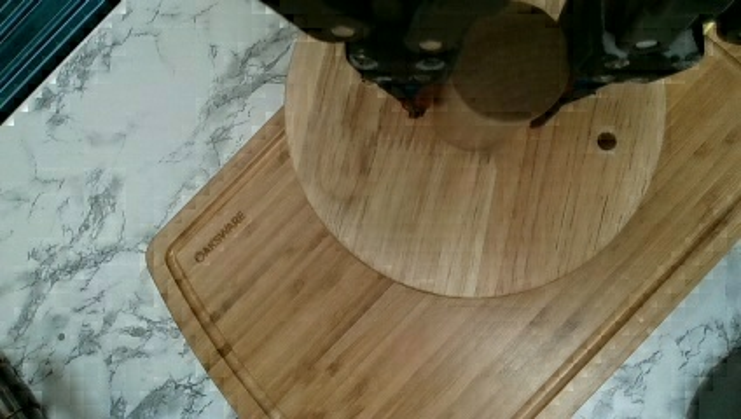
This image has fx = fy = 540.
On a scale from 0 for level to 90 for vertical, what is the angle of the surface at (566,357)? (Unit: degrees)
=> around 6°
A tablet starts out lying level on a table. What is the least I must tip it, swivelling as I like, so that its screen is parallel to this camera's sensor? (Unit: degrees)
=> around 17°
